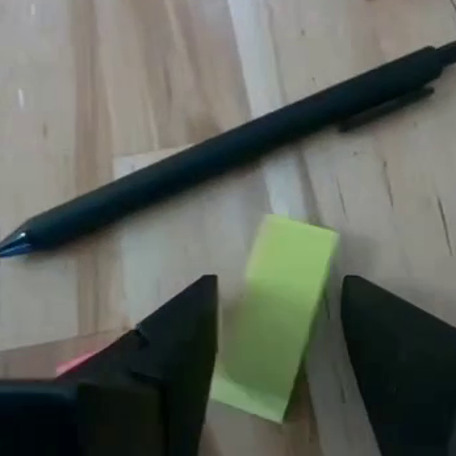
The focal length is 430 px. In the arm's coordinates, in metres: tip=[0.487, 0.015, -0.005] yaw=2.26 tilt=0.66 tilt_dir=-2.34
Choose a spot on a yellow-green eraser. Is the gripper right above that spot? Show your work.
Yellow-green eraser: pixel (264, 343)
Going straight down, the gripper lands at: (288, 297)
Error right in the image ≈ -0.005 m
Error up in the image ≈ -0.012 m
Image right, in the arm's axes = (cos(yaw), sin(yaw)) = (cos(2.26), sin(2.26)) = (-0.636, 0.772)
Image up, in the arm's axes = (-sin(yaw), cos(yaw)) = (-0.772, -0.636)
Move = error right · image right + error up · image up = -0.005 · (-0.636, 0.772) + (-0.012) · (-0.772, -0.636) = (0.012, 0.004) m
New position = tip + move = (0.487, 0.015) + (0.012, 0.004) = (0.499, 0.019) m
Length of the move = √(0.012² + 0.004²) = 0.013 m
Lined up (within 0.02 m)? 0.013 < 0.02, so yes
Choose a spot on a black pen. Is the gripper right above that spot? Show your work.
Black pen: pixel (390, 87)
Going straight down, the gripper lands at: (288, 297)
Error right in the image ≈ 0.032 m
Error up in the image ≈ 0.059 m
Image right, in the arm's axes = (cos(yaw), sin(yaw)) = (cos(2.26), sin(2.26)) = (-0.636, 0.772)
Image up, in the arm's axes = (-sin(yaw), cos(yaw)) = (-0.772, -0.636)
Move = error right · image right + error up · image up = 0.032 · (-0.636, 0.772) + 0.059 · (-0.772, -0.636) = (-0.066, -0.013) m
New position = tip + move = (0.487, 0.015) + (-0.066, -0.013) = (0.421, 0.002) m
Length of the move = √((-0.066)² + (-0.013)²) = 0.067 m
Lined up (within 0.02 m)? 0.067 ≥ 0.02, so no
